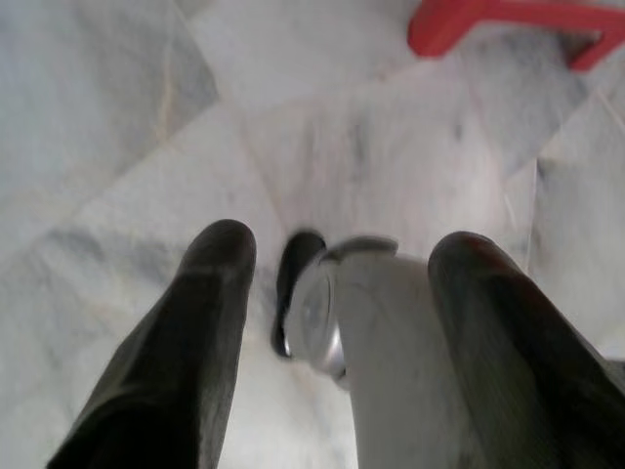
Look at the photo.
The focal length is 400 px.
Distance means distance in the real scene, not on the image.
The straight-line distance between the spot at [328, 118] and the spot at [526, 76] is 34 cm.
Measured from the camera, the spot at [328, 118] is 62 cm away.
From the lens, the spot at [526, 76] is about 65 cm away.
When the spot at [609, 82] and the spot at [86, 344] are compared by distance to the camera, the closer is the spot at [86, 344].
The range from the camera to the spot at [371, 198] is 62 cm.
